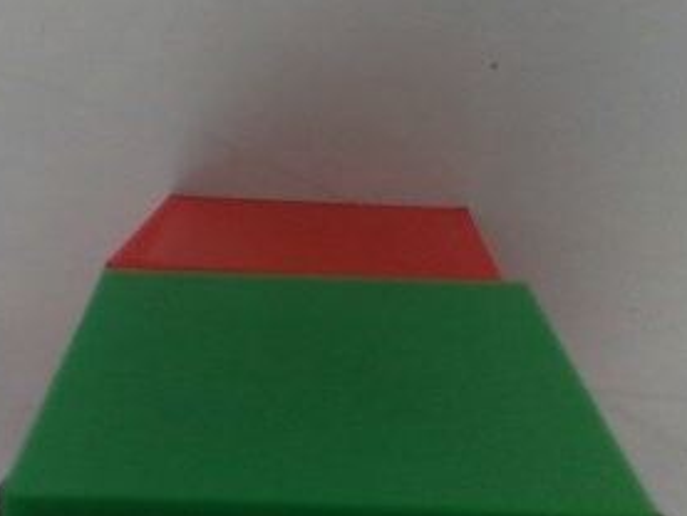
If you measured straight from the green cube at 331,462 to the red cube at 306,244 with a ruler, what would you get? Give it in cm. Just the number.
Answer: 7
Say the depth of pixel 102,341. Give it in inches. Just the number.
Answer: 4
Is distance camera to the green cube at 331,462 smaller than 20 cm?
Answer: yep
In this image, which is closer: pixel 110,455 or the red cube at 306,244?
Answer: pixel 110,455
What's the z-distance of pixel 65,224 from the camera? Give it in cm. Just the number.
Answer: 18
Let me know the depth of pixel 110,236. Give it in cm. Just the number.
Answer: 18
